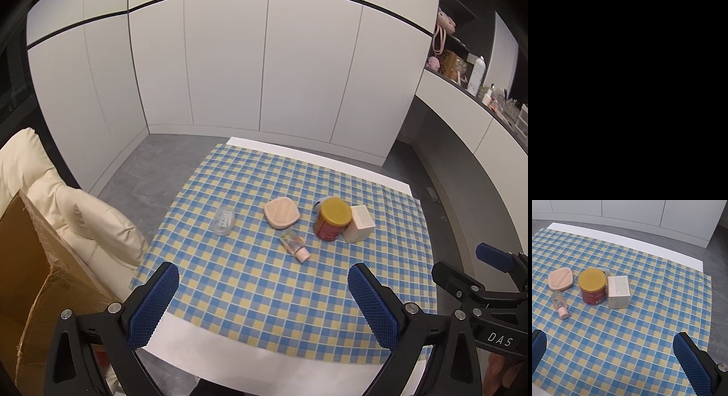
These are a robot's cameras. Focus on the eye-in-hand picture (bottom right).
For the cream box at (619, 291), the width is 4.5 cm.
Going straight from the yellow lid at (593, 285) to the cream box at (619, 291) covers 5.2 cm.
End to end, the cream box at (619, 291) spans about 7.0 cm.
